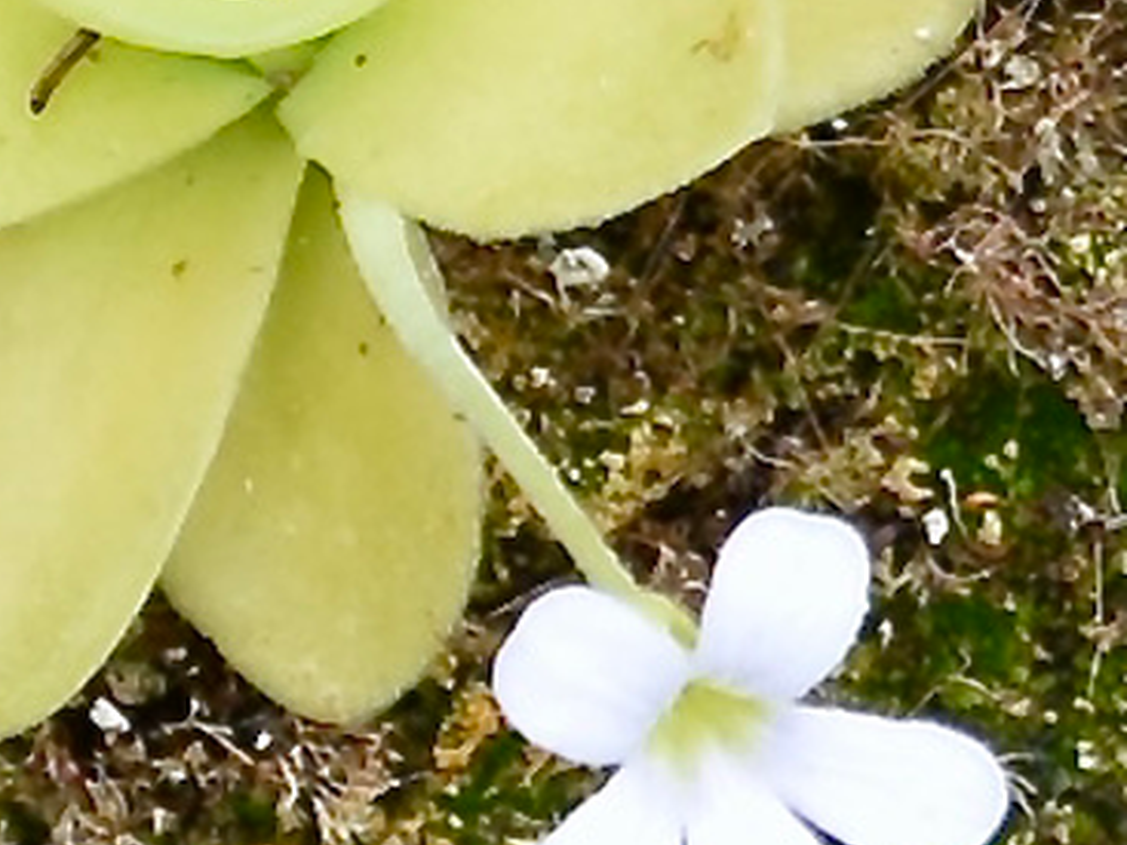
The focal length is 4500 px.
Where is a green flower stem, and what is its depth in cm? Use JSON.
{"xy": [477, 397], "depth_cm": 16.8}
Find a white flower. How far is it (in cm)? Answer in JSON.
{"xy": [729, 769], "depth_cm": 16.3}
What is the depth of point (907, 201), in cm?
19.2
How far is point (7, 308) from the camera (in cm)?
18.4
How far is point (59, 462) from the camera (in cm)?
18.1
